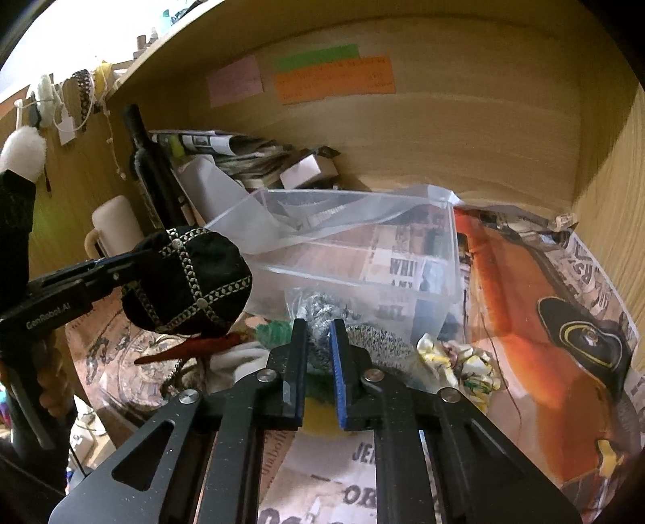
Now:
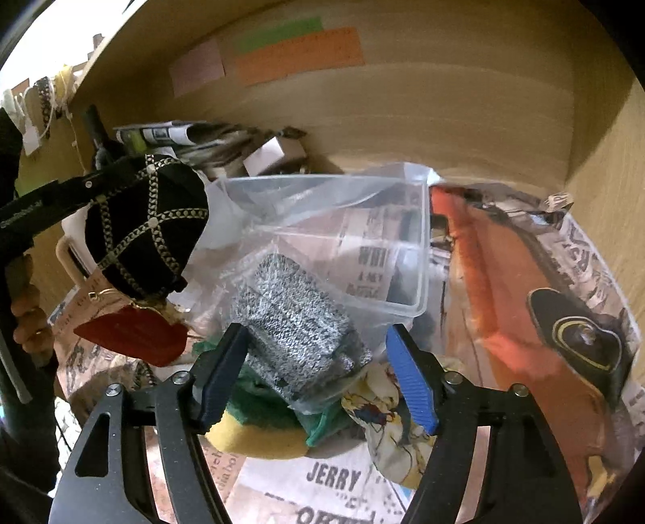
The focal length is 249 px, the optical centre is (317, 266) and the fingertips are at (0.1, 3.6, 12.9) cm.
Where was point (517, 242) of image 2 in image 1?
[528, 258]
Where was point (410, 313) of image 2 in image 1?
[438, 315]
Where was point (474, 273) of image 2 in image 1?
[490, 284]
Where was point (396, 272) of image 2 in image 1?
[423, 281]
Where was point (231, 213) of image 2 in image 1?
[268, 223]
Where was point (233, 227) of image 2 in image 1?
[269, 235]
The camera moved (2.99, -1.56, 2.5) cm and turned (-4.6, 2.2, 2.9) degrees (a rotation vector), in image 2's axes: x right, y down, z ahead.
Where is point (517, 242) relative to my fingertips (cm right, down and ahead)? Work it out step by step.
Match in image 1: (528, 258)
Lens distortion: too large to triangulate
Depth by eye ~ 22.9 cm
Right of the camera ~ 24.3 cm
Down from the camera ~ -2.9 cm
Offset = (right, down, depth) - fingertips = (24.3, -2.9, 22.9) - (0.1, 3.6, 12.9) = (24.2, -6.5, 10.0) cm
Between the fingers? no
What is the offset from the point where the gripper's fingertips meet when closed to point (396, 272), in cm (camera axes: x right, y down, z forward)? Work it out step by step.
Match in image 1: (423, 281)
Lens distortion: too large to triangulate
Depth by eye ~ 23.5 cm
Right of the camera ~ 7.8 cm
Down from the camera ~ 0.6 cm
Offset = (right, down, depth) - fingertips = (7.8, 0.6, 23.5) - (0.1, 3.6, 12.9) = (7.7, -3.0, 10.6) cm
Between the fingers? no
